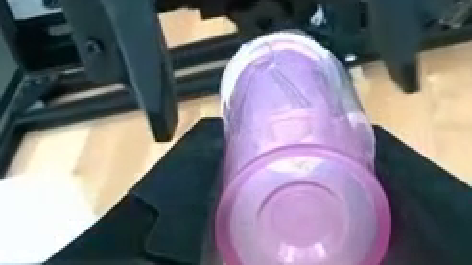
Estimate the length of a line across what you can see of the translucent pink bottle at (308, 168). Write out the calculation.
Real size ≈ 1.9 cm
Opposite edges: (225, 168), (373, 168)
Size in the image = 373 − 225 = 148 px
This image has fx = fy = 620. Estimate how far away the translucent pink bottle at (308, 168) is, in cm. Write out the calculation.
Depth = focal length × real size / size in the image = 620 × 1.9 / 148 = 8.0 cm
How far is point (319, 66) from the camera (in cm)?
10.9
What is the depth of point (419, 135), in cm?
52.4
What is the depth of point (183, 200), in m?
0.074
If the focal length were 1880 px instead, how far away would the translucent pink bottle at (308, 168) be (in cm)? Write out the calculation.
Depth = focal length × real size / size in the image = 1880 × 1.9 / 148 = 24.1 cm
